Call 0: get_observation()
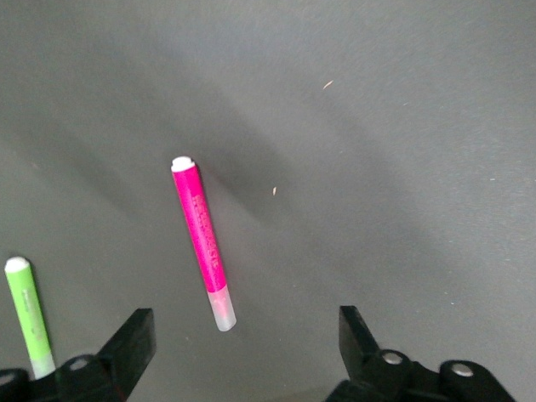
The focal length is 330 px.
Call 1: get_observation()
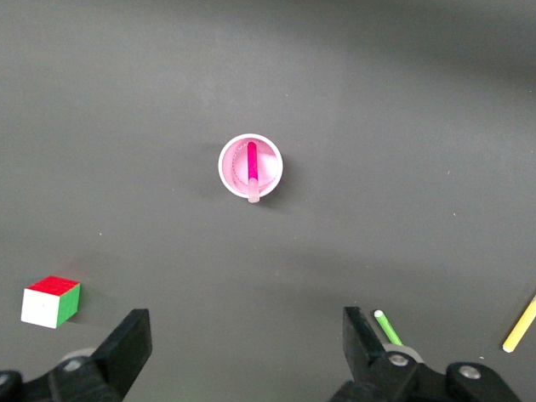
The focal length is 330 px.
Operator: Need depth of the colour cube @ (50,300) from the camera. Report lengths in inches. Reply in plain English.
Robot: The colour cube @ (50,300) sits about 21.4 in away.
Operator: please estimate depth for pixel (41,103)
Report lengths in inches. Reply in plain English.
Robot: About 21.9 in.
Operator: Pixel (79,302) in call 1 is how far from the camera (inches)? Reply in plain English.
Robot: Around 23.8 in.
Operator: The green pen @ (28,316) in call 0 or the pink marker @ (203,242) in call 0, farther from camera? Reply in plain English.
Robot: That would be the green pen.
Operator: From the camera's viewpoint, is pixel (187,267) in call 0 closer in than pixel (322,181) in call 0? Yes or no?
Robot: No
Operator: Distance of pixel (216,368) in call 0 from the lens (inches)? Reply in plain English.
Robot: Roughly 11.0 in from the viewpoint.
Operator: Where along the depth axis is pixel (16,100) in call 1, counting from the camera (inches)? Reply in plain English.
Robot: Close to 22.0 in.
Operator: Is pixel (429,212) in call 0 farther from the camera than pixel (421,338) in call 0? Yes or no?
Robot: No
